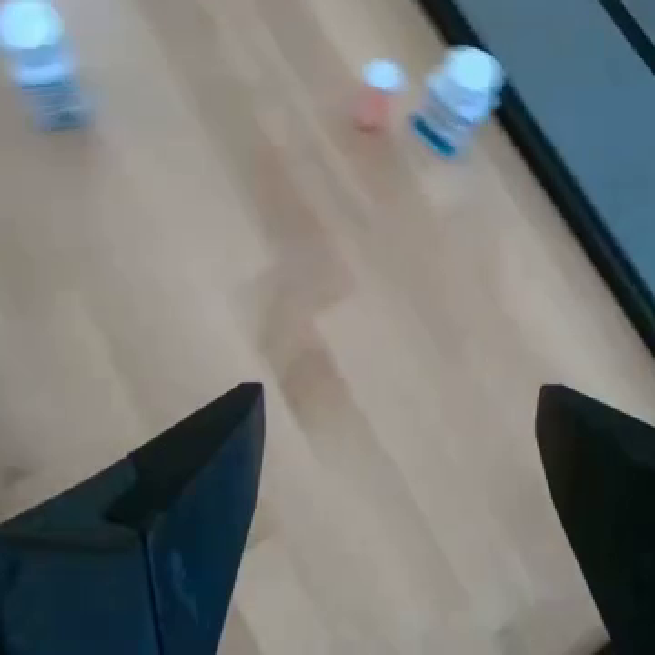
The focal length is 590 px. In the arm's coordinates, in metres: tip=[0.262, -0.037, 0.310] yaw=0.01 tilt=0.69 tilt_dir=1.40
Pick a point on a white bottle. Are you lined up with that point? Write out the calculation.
White bottle: pixel (464, 82)
Where the gripper would land, going straight down: (289, 497)
Offset right in the picture ≈ 0.116 m
Offset up in the picture ≈ 0.299 m
Picture right, in the arm's axes = (cos(yaw), sin(yaw)) = (cos(0.01), sin(0.01)) = (1.000, 0.010)
Picture up, in the arm's axes = (-sin(yaw), cos(yaw)) = (-0.010, 1.000)
Move = offset right · picture right + offset up · picture up = 0.116 · (1.000, 0.010) + 0.299 · (-0.010, 1.000) = (0.113, 0.300) m
New position = tip + move = (0.262, -0.037) + (0.113, 0.300) = (0.375, 0.263) m
Length of the move = √(0.113² + 0.300²) = 0.321 m
Lined up (within 0.02 m)? 0.321 ≥ 0.02, so no
